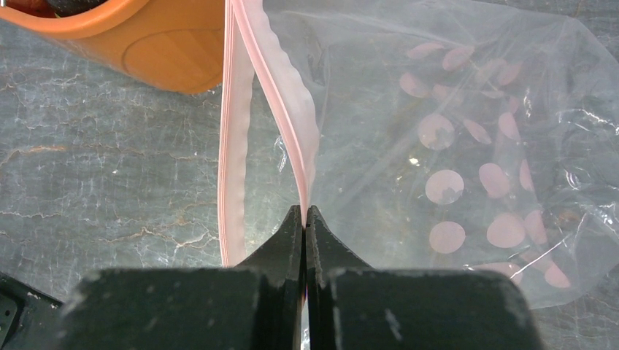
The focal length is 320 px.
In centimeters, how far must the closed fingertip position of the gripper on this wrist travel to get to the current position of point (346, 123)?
20.5

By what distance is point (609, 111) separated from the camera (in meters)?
0.298

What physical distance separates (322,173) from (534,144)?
8.24 inches

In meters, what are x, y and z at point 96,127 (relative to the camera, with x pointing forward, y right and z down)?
(0.388, -0.262, -0.060)

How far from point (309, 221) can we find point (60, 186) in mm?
403

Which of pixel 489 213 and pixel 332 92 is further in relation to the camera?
pixel 332 92

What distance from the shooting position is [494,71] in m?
0.320

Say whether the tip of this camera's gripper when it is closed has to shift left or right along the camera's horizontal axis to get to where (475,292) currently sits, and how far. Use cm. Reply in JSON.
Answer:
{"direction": "right", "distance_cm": 1.9}

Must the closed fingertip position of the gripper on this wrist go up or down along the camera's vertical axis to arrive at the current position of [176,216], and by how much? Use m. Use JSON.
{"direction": "down", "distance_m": 0.029}

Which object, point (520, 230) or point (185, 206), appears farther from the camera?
point (185, 206)

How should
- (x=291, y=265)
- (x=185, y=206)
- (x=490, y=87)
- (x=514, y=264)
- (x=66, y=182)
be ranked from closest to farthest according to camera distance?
(x=291, y=265)
(x=514, y=264)
(x=490, y=87)
(x=185, y=206)
(x=66, y=182)

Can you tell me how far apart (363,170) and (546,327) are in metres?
0.217

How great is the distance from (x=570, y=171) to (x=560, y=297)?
116 mm

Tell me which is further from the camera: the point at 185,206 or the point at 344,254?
the point at 185,206

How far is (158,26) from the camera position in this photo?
0.778ft

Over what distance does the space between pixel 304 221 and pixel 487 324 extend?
94 millimetres

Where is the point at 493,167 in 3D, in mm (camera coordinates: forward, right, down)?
(307, 181, -9)

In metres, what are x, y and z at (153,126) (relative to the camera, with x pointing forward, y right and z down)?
(0.375, -0.184, -0.059)

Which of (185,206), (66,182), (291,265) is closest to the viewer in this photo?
(291,265)

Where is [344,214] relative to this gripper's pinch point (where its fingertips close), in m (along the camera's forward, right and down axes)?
(0.174, 0.039, 0.023)

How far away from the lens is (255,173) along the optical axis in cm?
34.5

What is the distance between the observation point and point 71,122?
0.395 m

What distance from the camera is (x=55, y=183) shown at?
1.268 feet

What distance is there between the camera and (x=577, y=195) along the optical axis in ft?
0.958

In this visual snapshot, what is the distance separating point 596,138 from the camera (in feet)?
0.972

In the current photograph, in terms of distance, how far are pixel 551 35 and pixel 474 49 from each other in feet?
0.242

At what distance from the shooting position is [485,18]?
1.080ft
